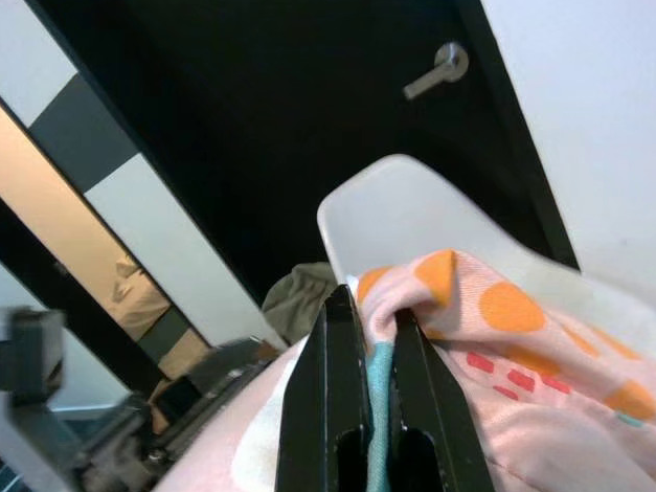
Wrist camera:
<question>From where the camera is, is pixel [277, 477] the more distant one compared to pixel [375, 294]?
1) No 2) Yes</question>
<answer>1)</answer>
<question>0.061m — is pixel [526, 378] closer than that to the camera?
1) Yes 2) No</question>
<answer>2)</answer>
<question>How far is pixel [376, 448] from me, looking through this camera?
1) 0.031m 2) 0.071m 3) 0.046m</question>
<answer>2)</answer>
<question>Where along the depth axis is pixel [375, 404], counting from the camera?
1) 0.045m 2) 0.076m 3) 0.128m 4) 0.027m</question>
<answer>2)</answer>
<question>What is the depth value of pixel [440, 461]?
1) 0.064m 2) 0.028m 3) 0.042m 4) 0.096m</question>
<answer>1)</answer>
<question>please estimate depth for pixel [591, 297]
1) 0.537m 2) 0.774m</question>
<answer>2)</answer>
